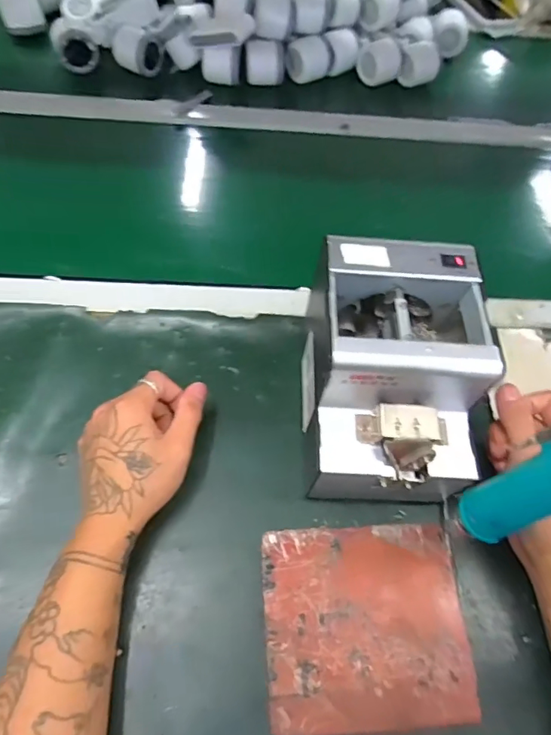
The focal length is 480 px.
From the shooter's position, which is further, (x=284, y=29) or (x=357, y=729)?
(x=284, y=29)

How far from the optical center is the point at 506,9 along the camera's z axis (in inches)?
37.09

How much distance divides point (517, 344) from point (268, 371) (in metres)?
0.28

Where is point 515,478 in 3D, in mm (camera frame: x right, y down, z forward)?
(145, 67, 288)

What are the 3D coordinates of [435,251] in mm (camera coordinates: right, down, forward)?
(130, -94, 387)

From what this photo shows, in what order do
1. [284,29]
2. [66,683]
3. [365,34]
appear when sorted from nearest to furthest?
1. [66,683]
2. [284,29]
3. [365,34]

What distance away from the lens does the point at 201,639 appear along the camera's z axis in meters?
0.37

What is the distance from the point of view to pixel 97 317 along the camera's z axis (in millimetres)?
497

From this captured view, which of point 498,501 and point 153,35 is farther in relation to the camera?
point 153,35

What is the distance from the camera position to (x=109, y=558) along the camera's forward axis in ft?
1.13

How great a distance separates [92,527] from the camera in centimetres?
34.9

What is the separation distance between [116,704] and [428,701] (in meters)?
0.22

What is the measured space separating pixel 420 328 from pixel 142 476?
271 mm

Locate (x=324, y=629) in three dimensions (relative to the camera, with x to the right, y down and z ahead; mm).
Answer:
(35, 187, 341)

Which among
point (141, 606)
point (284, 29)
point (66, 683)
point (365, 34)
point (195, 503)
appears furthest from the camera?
point (365, 34)

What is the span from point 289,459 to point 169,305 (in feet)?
0.68

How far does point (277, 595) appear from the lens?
348 millimetres

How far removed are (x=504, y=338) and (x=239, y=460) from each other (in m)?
0.33

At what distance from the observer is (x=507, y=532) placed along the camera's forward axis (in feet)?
0.99

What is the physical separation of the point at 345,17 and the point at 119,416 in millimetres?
751

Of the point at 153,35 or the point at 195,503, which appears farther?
the point at 153,35

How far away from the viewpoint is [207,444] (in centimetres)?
44.5

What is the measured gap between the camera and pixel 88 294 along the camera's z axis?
1.720ft
